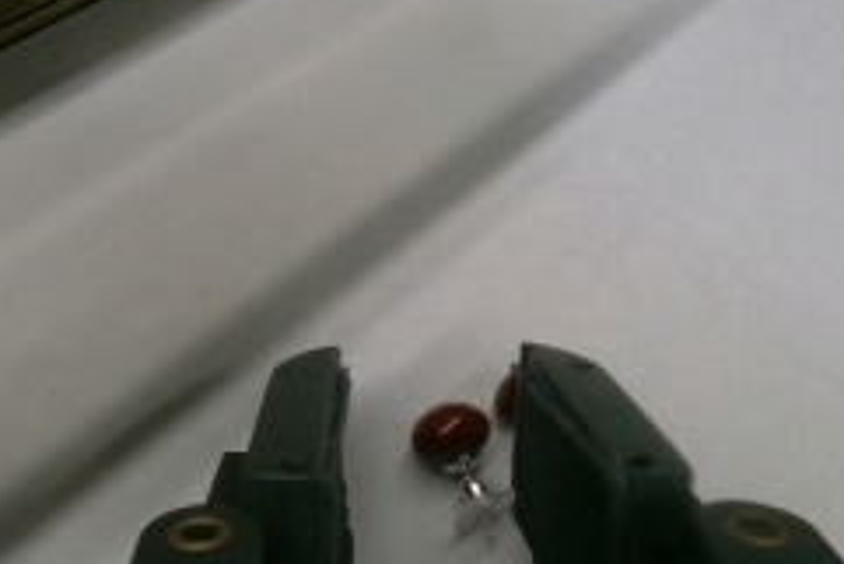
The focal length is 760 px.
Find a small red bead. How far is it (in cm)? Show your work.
Location: (450, 432)
Edges: (414, 434), (488, 434)
Span in pixels = 488 − 414 = 74 px
Physical span ≈ 1.1 cm
Depth = focal length × physical span ÷ span in pixels = 760 × 1.1 ÷ 74 = 11.3 cm
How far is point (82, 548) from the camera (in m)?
0.106
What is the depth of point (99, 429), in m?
0.114
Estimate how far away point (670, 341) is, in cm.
12.8
